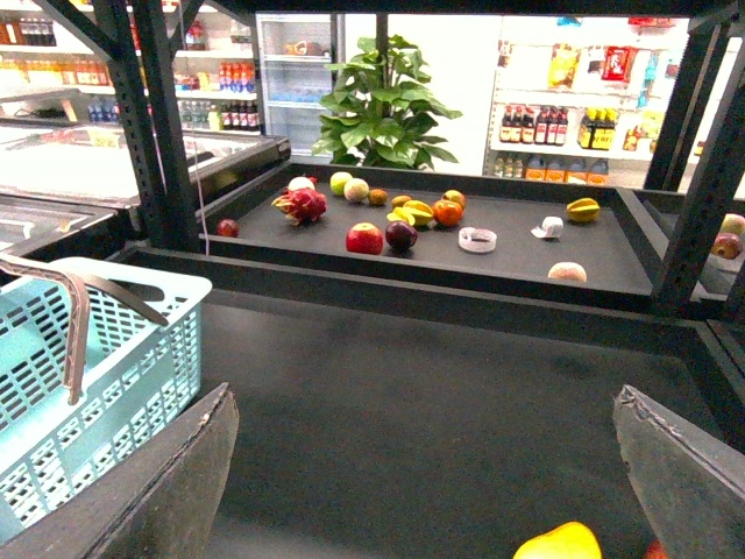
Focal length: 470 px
forward gap from the fingertips along the gripper's pointing direction to the handle @ x=73, y=282 (millimetres)	290
the handle @ x=73, y=282 left-right relation to gripper	left
